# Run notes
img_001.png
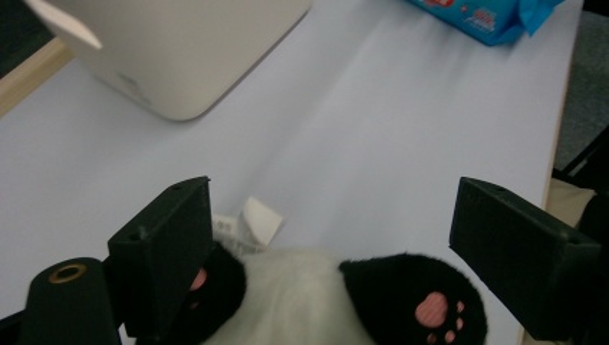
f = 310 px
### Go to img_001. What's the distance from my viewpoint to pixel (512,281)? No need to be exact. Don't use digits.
Eight centimetres

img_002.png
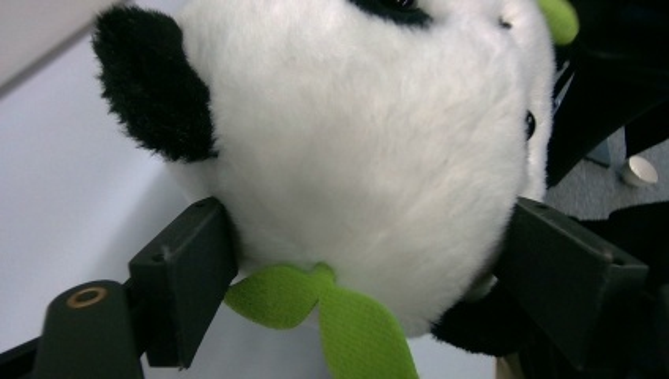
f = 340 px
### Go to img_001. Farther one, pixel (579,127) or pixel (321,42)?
Pixel (579,127)

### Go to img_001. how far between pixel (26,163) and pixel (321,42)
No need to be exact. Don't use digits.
Thirty-two centimetres

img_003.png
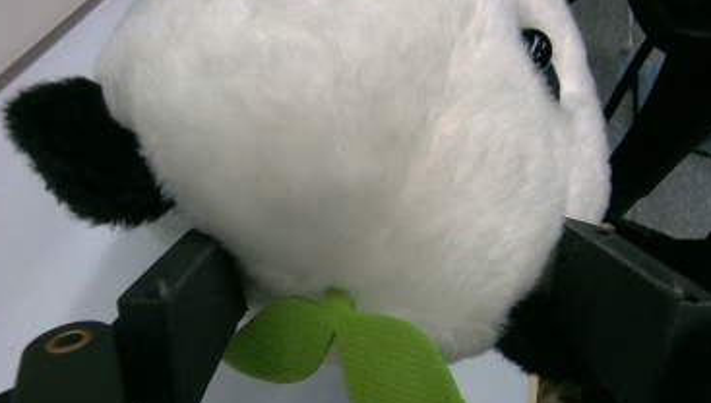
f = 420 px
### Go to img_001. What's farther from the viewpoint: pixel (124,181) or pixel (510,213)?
Pixel (124,181)

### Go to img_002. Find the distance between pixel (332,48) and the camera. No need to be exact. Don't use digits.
Eight centimetres

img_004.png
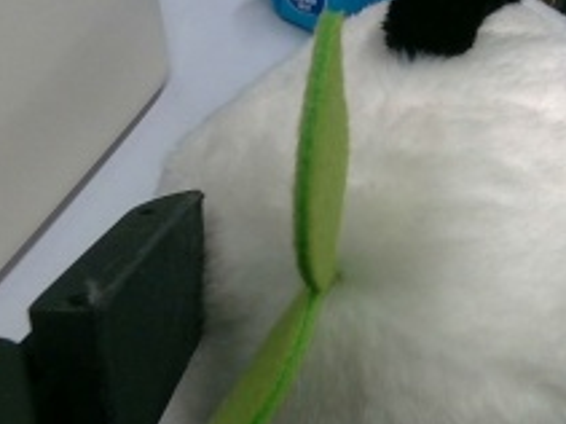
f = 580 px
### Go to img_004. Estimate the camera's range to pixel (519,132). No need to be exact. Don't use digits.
Eight centimetres

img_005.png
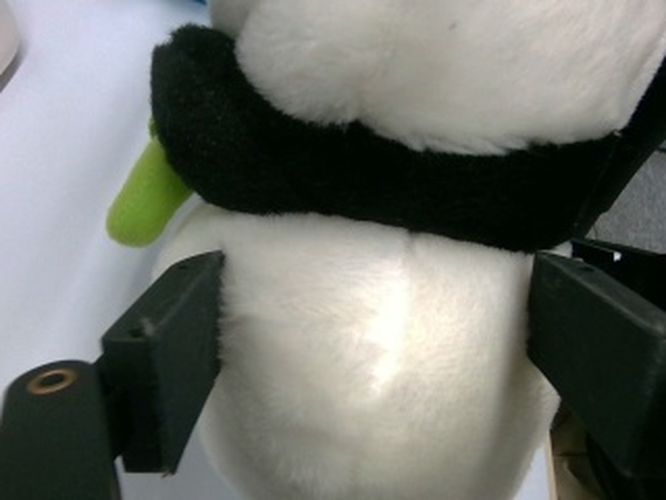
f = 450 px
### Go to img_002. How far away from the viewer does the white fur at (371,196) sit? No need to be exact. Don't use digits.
Eight centimetres

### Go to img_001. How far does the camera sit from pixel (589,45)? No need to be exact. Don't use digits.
One hundred thirty-three centimetres

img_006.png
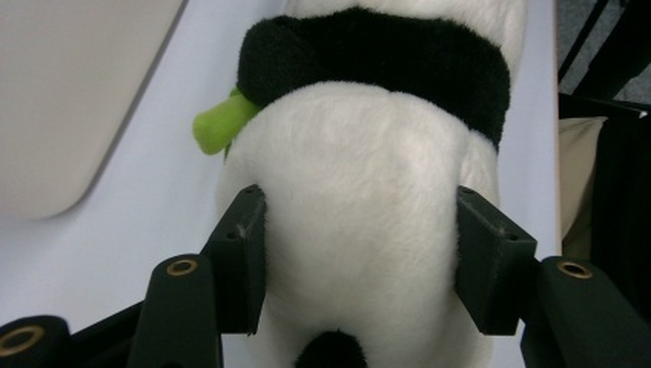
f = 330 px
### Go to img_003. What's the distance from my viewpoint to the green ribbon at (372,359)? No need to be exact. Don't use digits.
Eight centimetres

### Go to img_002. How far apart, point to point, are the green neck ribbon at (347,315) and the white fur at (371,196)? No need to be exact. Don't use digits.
Three centimetres

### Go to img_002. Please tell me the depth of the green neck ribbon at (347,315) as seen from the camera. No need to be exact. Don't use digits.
Eight centimetres

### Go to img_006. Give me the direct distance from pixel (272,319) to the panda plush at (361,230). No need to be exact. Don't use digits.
Four centimetres

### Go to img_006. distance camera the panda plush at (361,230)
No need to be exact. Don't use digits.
Eight centimetres

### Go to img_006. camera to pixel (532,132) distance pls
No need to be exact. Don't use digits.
Twenty-three centimetres

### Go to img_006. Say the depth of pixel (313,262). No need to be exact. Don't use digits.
Eight centimetres

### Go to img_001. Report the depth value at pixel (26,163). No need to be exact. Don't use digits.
Twenty-nine centimetres

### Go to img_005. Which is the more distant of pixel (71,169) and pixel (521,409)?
Pixel (71,169)

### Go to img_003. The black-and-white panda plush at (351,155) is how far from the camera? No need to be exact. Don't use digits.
Seven centimetres

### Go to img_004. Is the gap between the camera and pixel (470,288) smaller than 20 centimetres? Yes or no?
Yes

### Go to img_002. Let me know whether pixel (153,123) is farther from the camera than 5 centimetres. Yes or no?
Yes

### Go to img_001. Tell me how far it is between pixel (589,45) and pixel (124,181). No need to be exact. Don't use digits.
One hundred eighty-three centimetres

